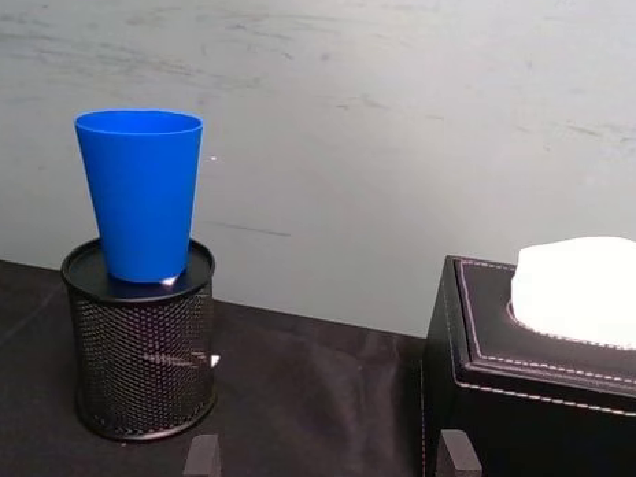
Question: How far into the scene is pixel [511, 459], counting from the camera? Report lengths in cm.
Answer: 26.2 cm.

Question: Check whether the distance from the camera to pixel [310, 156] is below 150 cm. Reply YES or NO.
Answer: YES.

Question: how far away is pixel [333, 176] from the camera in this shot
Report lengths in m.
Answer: 0.674 m.

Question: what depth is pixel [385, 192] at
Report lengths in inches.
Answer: 26.4 in.

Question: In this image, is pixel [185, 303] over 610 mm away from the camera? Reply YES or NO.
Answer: NO.

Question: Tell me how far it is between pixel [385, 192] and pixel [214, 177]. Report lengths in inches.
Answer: 8.7 in.

